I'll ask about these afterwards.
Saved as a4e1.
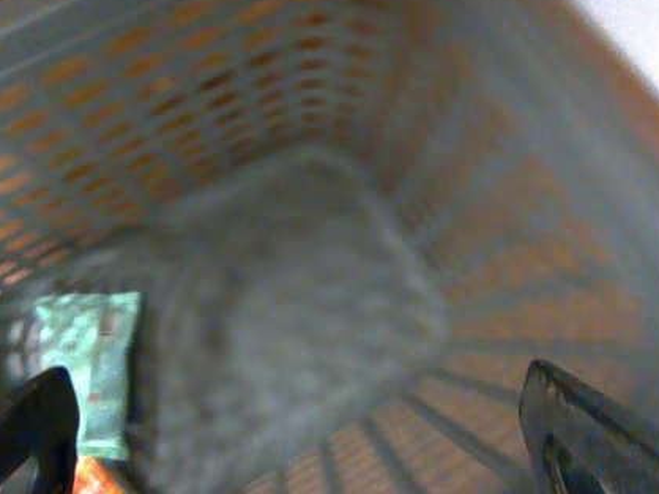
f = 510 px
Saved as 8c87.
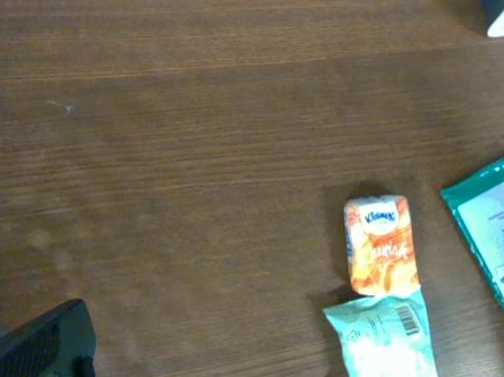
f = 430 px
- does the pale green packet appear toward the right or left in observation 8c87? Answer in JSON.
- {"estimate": "right"}
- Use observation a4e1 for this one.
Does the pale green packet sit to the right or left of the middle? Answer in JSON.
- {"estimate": "left"}
